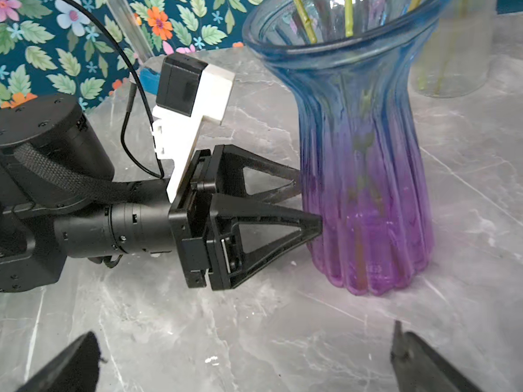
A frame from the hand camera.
For alignment with the vase seen at column 363, row 186, the direction of travel is right.
In camera coordinates, the vase seen at column 363, row 186 has a depth of 201 millimetres.
